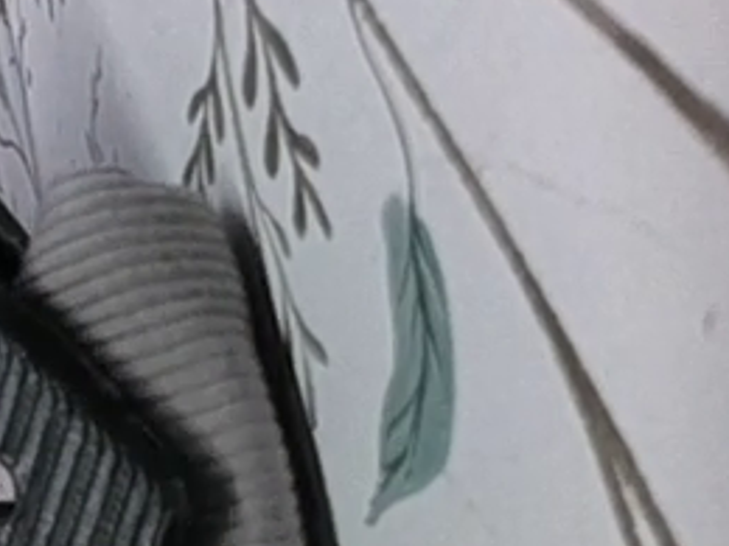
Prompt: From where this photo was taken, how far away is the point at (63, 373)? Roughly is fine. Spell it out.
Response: Three inches.

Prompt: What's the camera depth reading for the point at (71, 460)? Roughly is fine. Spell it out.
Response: Three inches.

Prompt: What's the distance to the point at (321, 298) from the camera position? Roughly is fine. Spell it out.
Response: Three inches.

